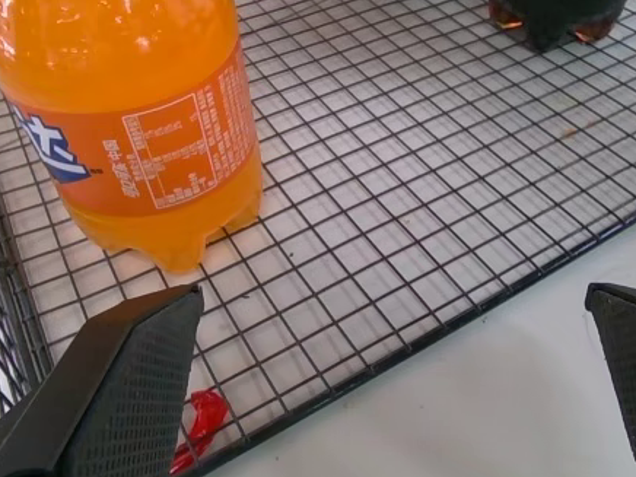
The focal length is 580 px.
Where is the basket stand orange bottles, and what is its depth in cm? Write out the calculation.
Position in the image: (117, 83)
Endpoints: (7, 100), (236, 25)
Apparent size = sqrt((236 - 7)**2 + (100 - 25)**2) = 241 px
Real size ~ 6.0 cm
Distance = focal length * real size / apparent size = 580 * 6.0 / 241 = 14.4 cm
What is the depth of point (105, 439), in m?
0.07
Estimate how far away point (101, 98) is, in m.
0.14
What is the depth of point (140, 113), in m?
0.14
